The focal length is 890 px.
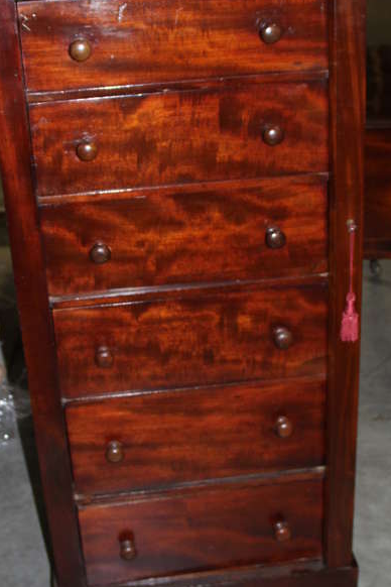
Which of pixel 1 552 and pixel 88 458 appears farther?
pixel 1 552

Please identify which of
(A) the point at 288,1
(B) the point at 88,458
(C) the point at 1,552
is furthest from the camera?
(C) the point at 1,552

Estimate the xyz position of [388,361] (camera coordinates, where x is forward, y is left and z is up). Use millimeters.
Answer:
(2491, -531, -187)

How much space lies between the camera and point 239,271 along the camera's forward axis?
1.40 m

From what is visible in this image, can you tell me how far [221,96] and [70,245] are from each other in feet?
1.04

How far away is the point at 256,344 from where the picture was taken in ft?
4.77

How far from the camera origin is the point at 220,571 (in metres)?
1.60

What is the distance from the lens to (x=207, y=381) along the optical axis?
1465 millimetres

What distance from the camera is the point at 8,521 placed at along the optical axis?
75.2 inches

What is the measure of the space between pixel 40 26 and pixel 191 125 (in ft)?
0.84

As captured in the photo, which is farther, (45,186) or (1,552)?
(1,552)

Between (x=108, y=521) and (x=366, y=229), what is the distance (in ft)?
2.76

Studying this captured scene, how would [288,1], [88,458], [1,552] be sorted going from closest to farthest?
[288,1], [88,458], [1,552]

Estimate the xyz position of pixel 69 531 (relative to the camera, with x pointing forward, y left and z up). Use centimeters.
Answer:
(153, 22, -41)

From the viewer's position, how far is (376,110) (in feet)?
6.33

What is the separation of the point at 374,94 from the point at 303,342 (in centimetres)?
85

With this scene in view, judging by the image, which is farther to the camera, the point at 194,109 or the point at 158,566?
the point at 158,566

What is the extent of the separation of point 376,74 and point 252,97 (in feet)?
3.58

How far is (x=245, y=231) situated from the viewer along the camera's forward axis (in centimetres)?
138

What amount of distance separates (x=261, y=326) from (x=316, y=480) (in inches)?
12.5

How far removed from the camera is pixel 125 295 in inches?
54.5

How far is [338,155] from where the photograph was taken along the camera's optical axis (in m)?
1.34

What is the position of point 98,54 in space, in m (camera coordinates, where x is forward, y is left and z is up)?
(1.24, 0.14, 0.33)
